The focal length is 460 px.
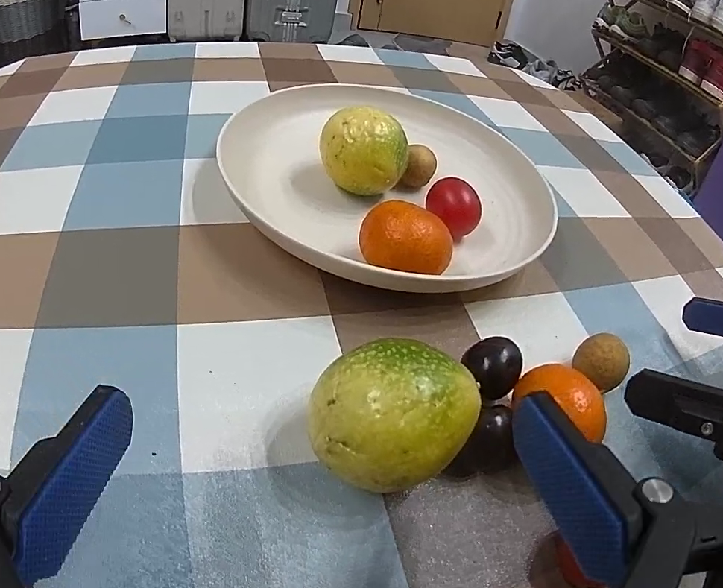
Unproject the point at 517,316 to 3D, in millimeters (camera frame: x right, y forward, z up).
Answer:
(90, 253, -14)

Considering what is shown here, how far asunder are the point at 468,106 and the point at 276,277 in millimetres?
331

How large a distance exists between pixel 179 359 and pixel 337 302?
0.085 m

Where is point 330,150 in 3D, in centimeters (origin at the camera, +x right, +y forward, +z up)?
(-1.8, 27.1, 8.8)

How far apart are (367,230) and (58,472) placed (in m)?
0.183

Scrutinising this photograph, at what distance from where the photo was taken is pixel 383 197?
29.9cm

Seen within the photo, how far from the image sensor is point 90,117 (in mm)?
318

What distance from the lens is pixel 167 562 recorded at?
0.133m

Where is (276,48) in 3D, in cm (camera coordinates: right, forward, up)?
(-9.8, 48.4, 29.2)

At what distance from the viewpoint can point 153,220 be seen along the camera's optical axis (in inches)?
9.83

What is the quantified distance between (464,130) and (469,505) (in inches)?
11.25

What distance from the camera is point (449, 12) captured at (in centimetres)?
236.0

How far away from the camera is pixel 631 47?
1493 mm

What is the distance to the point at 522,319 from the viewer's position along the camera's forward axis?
25.3 cm

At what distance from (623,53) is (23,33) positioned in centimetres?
274.8

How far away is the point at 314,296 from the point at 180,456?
0.107 meters

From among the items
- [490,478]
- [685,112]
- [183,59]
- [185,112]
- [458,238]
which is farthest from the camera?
[685,112]

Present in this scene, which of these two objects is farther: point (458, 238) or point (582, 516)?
point (458, 238)

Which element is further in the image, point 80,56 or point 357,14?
point 357,14

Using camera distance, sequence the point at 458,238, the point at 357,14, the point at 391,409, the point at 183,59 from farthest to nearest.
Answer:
the point at 357,14, the point at 183,59, the point at 458,238, the point at 391,409

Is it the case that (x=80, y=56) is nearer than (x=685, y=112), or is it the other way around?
(x=80, y=56)

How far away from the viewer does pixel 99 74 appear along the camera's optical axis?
1.244 ft

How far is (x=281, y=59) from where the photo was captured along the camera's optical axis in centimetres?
46.0
